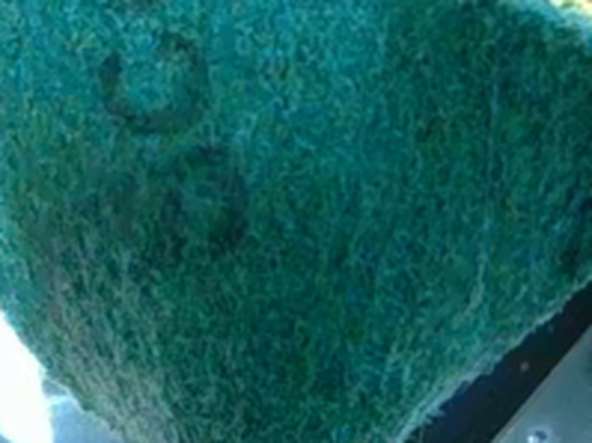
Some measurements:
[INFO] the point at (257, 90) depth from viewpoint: 67mm
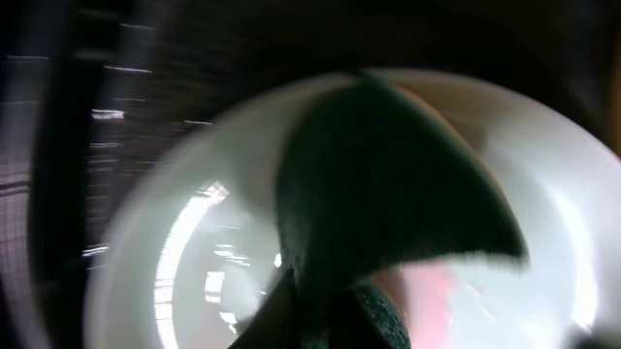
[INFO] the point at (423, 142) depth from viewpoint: 102mm
